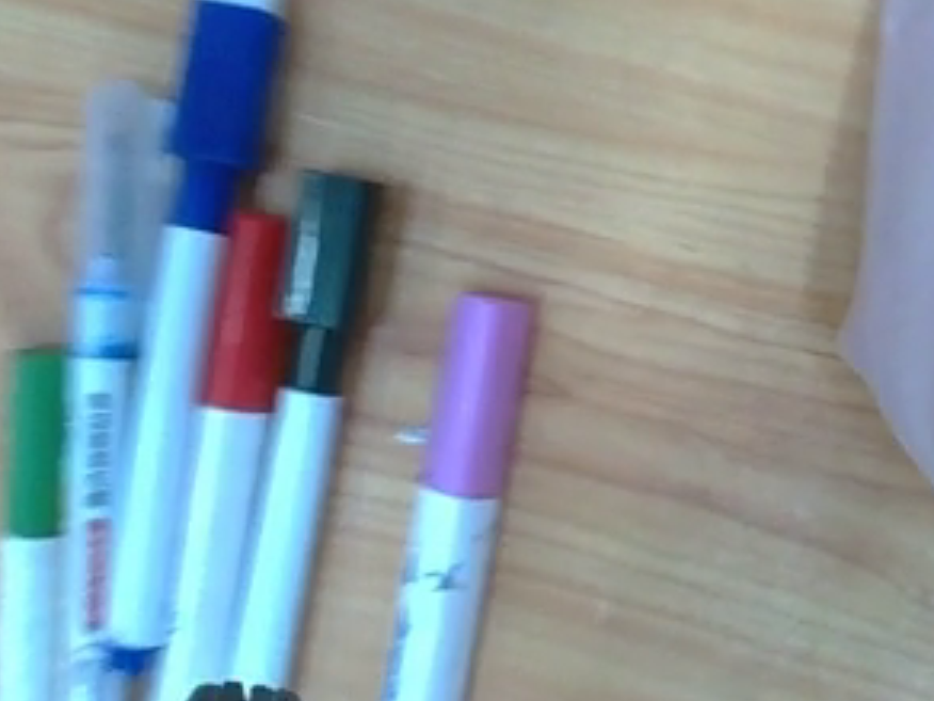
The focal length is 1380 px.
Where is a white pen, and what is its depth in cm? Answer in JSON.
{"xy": [235, 33], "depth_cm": 20.6}
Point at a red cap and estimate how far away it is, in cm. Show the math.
Pixel: (244, 356)
Edges: (238, 407), (266, 214)
Span in the image = √((266 - 238)² + (407 - 214)²) = 195 px
True span ≈ 3.0 cm
Depth = focal length × true span / span in the image = 1380 × 3.0 / 195 = 21.2 cm
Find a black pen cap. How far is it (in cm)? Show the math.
Pixel: (340, 203)
Edges: (311, 388), (340, 179)
Span in the image = √((340 - 311)² + (388 - 179)²) = 211 px
True span ≈ 3.2 cm
Depth = focal length × true span / span in the image = 1380 × 3.2 / 211 = 20.9 cm
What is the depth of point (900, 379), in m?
0.17
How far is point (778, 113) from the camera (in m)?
0.20
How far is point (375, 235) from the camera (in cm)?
21.6
